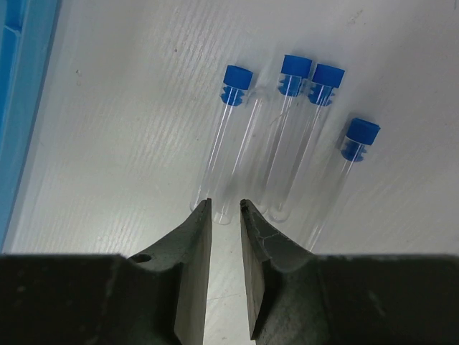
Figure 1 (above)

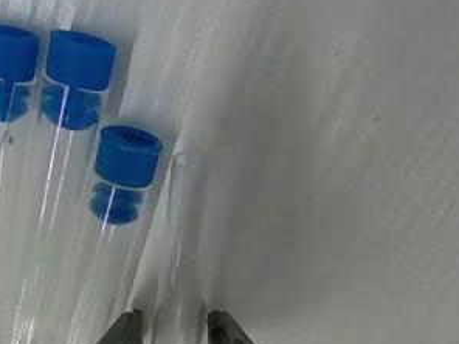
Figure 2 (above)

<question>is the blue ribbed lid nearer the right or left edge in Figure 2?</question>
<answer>left</answer>
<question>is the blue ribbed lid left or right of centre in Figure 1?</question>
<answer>right</answer>
